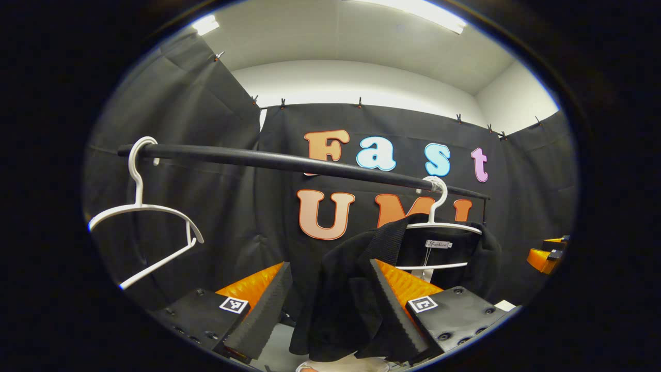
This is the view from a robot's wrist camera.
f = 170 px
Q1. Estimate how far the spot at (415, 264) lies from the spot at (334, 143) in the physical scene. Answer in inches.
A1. About 35.9 inches.

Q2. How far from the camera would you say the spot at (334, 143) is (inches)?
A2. About 40.0 inches.

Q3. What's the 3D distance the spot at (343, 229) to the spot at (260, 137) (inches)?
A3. Straight line: 36.7 inches.

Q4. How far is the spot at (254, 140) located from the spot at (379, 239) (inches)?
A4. roughly 42.8 inches

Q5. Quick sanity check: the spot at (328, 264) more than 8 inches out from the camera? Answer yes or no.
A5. Yes.

